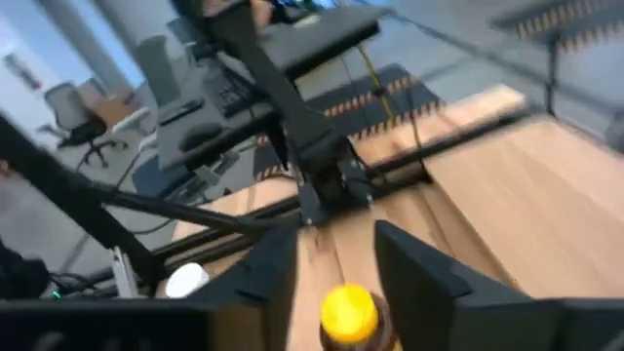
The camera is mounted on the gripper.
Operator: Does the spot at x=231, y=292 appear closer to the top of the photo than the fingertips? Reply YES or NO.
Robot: NO
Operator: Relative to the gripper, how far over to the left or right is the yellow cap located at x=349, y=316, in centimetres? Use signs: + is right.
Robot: +2.2
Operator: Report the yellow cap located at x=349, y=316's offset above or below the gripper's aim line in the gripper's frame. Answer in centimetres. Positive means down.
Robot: +14.4
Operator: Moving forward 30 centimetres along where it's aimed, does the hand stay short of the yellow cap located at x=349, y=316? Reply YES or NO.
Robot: NO
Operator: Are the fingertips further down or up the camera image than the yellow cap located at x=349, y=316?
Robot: up
